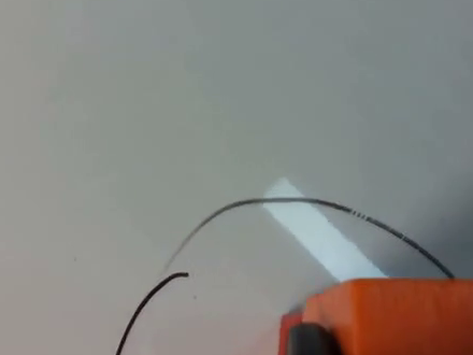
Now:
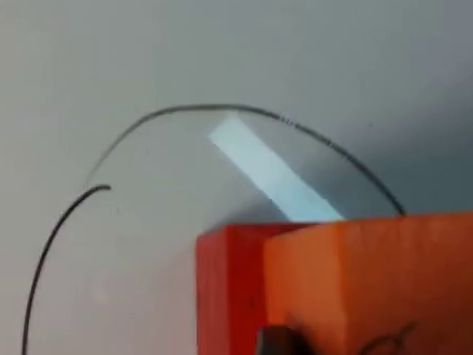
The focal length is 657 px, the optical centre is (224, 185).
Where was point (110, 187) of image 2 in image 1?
[188, 274]
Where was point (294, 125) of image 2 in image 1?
[365, 218]
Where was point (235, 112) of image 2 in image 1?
[307, 204]
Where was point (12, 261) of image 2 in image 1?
[94, 345]
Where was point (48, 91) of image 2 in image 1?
[134, 183]
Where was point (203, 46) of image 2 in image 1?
[278, 141]
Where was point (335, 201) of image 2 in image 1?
hidden
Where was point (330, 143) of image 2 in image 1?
[402, 236]
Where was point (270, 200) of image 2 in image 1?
hidden
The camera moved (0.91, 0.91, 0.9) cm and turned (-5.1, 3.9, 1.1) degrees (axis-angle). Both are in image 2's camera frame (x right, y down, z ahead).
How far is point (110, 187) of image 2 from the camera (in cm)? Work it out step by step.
Same point in image 1: (188, 274)
Lens distortion: small
Without the rotation = (188, 274) rotated by (5.1, -3.9, -1.1) degrees = (145, 216)
Disparity in x = 145 - 110 = 35 px
Pixels from centre = 145 - 224 = -79 px
Depth = (focal length · move right - pixels from centre · move ahead) / disparity = (657 · 0.91 - (-79) · 0.9) / 35 = (597.87 - (-71.1)) / 35 = 668.97 / 35 = 19.1 cm
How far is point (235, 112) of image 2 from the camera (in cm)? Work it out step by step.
Same point in image 1: (307, 204)
Lens distortion: small
Without the rotation = (307, 204) rotated by (5.1, -3.9, -1.1) degrees = (262, 144)
Disparity in y = 144 - 112 = 32 px
Pixels from centre = 144 - 185 = -41 px
Depth = (focal length · move down - pixels from centre · move ahead) / disparity = (657 · 0.91 - (-41) · 0.9) / 32 = (597.87 - (-36.9)) / 32 = 634.77 / 32 = 19.8 cm
